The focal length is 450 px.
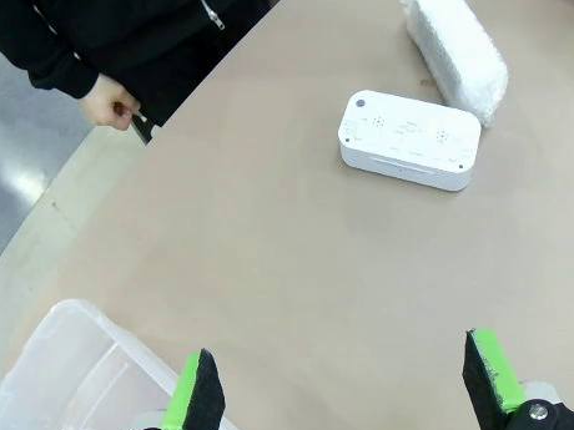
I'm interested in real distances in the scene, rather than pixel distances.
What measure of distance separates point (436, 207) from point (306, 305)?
0.163 meters

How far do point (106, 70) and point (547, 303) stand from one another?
0.655 metres

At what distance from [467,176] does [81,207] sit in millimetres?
1515

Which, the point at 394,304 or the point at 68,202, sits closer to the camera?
the point at 394,304

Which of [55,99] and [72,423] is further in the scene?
[55,99]

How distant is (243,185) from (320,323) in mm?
172

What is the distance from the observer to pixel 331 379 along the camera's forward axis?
405 mm

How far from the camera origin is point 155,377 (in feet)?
1.111

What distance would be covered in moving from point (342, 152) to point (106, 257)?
0.295m

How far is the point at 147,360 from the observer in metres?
0.351

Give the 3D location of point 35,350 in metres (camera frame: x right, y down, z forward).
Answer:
(-0.237, 0.124, 0.364)

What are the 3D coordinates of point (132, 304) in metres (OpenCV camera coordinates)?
(-0.171, 0.098, 0.474)

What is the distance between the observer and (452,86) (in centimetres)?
43.1

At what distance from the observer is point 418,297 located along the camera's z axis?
41.3cm

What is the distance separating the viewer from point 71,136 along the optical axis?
1.722 metres

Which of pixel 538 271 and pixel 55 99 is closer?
pixel 538 271

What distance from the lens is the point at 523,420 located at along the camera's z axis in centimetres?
8.6

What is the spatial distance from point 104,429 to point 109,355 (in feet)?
0.282

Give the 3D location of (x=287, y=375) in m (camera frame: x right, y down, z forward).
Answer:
(-0.001, 0.154, 0.415)

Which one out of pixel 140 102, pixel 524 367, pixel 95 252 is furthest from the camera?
pixel 140 102

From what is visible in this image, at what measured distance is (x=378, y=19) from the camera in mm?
533

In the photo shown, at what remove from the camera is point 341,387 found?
1.315 feet

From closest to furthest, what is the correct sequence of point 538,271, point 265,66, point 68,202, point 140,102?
1. point 538,271
2. point 265,66
3. point 140,102
4. point 68,202
